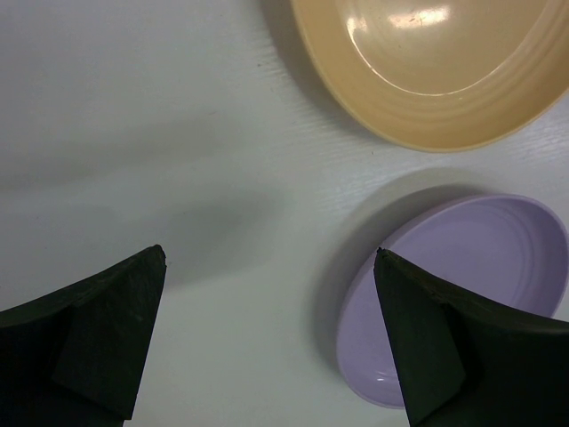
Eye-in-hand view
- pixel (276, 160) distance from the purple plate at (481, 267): 19cm.
